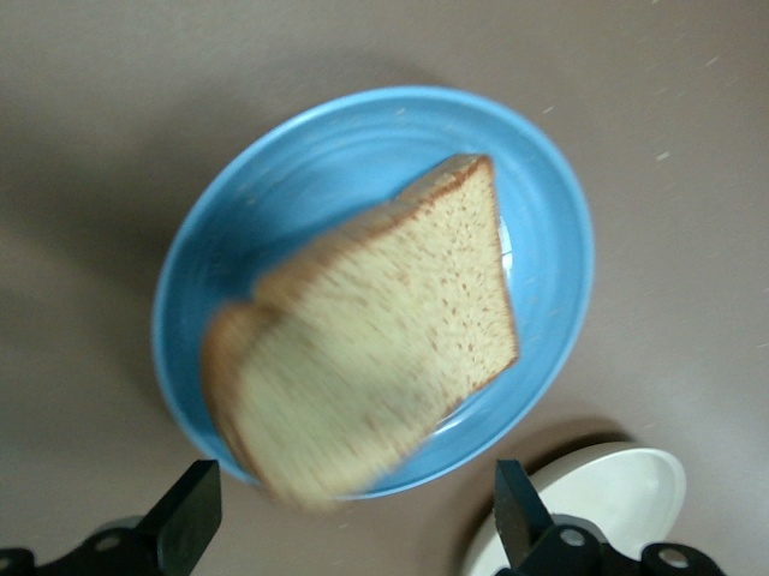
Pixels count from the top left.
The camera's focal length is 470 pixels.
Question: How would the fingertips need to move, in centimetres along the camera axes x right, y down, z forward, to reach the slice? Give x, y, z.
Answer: (-0.1, -4.3, 1.2)

